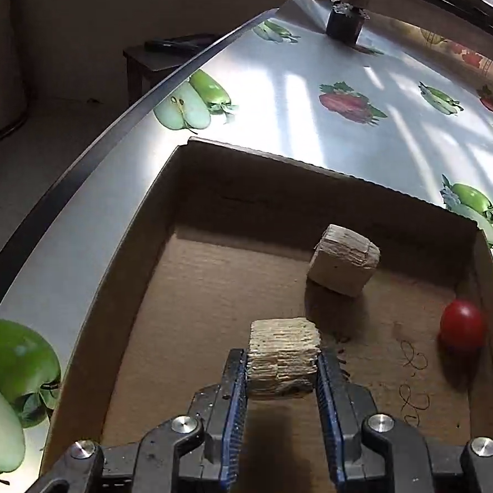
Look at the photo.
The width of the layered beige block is 0.02m.
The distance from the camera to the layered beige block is 0.11m.
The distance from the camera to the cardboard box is 0.17m.
